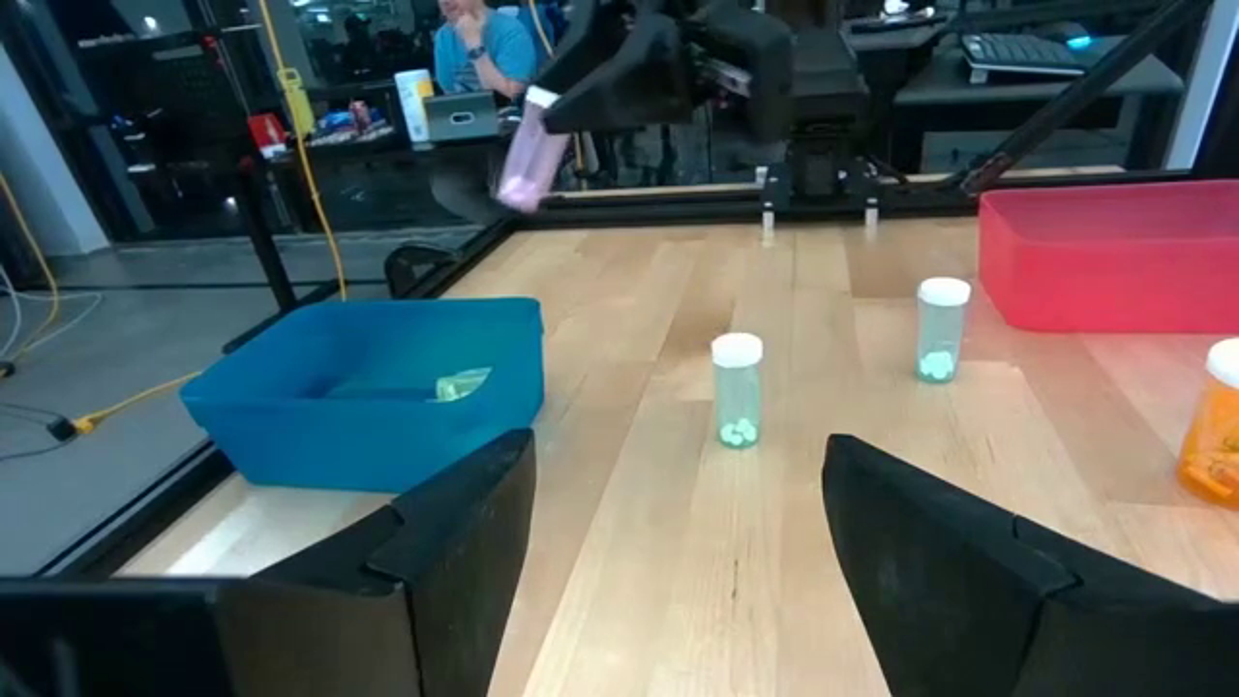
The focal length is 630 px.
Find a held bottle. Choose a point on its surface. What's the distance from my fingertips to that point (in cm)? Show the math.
Where the fingertips would meet: pixel (683, 463), depth ≈ 11.0 cm
Held bottle: pixel (527, 153), depth ≈ 33.1 cm
Forward = object depth - fingertip depth = 33.1 - 11.0 = 22.1 cm
Right of the fingertips ≈ -6.2 cm
Down from the fingertips ≈ -12.5 cm
Straight-line distance = √(forward² + right² + down²) = √(22.1² + (-6.2)² + (-12.5)²) = 26.1 cm
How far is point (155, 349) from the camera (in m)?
2.777
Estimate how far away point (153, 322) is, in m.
3.076
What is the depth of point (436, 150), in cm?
216.6
